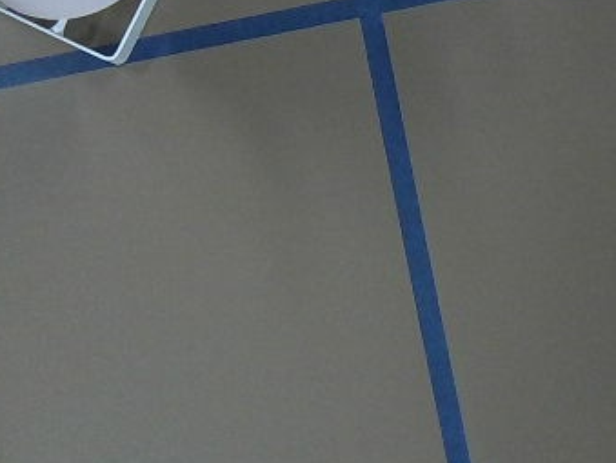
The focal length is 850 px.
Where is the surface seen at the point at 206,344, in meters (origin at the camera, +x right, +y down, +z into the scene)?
(-0.044, 0.048, 0.375)

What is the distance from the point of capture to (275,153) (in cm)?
36.7

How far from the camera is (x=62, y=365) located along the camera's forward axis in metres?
0.380

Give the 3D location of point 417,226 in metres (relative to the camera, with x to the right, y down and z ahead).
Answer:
(0.047, -0.002, 0.366)

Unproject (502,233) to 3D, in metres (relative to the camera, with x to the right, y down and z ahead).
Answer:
(0.084, 0.001, 0.363)

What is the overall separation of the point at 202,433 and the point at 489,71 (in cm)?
20.0

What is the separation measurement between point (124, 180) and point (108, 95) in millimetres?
38

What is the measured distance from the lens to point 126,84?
36.9cm

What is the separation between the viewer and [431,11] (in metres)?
0.358

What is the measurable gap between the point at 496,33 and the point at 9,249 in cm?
23.1

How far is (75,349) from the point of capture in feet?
1.243

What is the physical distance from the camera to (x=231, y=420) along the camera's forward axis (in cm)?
37.7

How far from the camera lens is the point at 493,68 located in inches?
14.10

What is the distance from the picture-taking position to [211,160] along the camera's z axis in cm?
36.9

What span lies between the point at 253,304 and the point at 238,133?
0.074 metres

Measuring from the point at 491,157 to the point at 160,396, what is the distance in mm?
177

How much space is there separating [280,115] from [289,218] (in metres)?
0.045

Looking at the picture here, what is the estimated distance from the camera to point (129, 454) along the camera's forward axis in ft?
1.250
